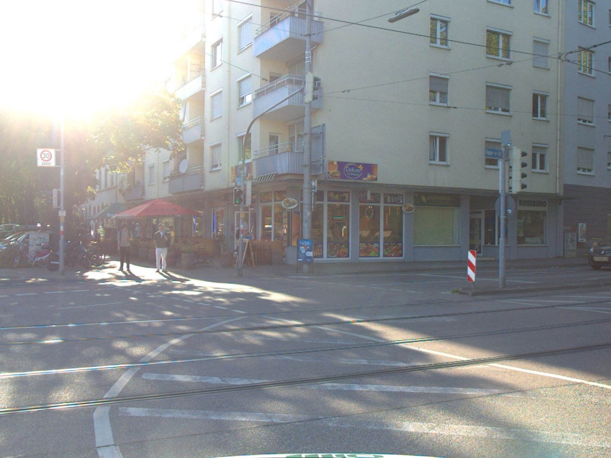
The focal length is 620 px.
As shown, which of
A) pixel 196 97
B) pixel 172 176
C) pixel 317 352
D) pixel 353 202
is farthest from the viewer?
pixel 172 176

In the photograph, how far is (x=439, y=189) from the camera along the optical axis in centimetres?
2818

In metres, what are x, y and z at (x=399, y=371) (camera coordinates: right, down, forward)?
(1.06, 1.54, 6.97)

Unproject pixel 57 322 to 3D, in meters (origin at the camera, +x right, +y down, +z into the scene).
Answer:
(-4.29, 1.54, 10.66)

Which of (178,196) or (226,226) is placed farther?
(178,196)

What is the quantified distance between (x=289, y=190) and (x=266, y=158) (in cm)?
323

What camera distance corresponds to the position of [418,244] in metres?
30.4

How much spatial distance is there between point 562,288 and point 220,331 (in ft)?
35.3

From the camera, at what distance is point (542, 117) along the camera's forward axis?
111 feet

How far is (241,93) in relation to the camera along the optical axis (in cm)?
3120

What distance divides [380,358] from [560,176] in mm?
29785

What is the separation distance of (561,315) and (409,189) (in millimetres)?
16086

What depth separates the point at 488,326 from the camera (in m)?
10.4

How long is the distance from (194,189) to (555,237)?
20.6 meters

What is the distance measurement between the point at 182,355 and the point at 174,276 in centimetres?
1441

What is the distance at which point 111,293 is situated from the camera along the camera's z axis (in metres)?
15.9

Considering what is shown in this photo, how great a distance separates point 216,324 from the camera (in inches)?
408

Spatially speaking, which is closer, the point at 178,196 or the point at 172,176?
the point at 178,196

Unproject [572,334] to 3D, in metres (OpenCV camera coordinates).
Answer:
(4.15, 1.56, 9.61)

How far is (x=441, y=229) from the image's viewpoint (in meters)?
31.0

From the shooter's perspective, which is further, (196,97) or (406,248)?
(196,97)

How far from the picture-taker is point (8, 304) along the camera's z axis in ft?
44.2

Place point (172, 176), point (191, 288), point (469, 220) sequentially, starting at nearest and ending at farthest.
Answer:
1. point (191, 288)
2. point (469, 220)
3. point (172, 176)
